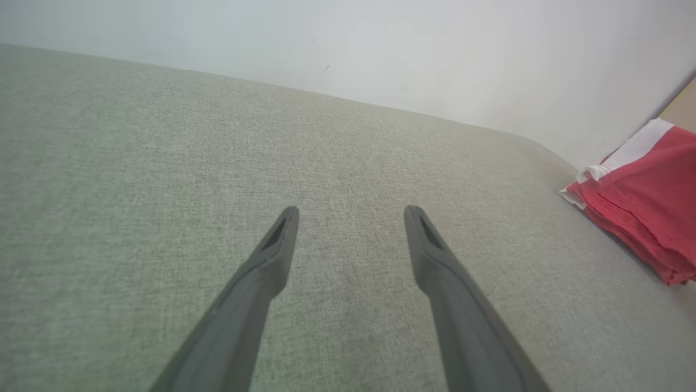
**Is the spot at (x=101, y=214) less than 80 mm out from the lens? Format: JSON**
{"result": false}

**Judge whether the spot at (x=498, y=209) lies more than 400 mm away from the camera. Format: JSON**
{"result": false}

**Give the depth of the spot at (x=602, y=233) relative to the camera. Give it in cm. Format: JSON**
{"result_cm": 29.3}

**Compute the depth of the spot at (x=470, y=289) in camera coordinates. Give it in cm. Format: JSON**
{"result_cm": 6.9}

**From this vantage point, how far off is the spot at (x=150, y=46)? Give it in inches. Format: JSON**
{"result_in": 15.2}

